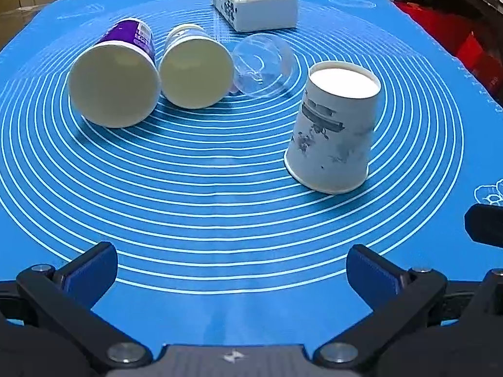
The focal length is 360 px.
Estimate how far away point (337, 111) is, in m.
0.22
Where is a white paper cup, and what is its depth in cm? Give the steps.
Location: (329, 148)
Opposite edges: (318, 191), (355, 65)
Size in pixels = √((355 − 318)² + (191 − 65)²) = 131 px
Real size ≈ 9.4 cm
Distance = focal length × real size ÷ size in pixels = 360 × 9.4 ÷ 131 = 25.8 cm
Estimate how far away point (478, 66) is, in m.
0.75
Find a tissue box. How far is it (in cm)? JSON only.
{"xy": [251, 10], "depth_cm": 44.0}
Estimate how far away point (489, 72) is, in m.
0.74
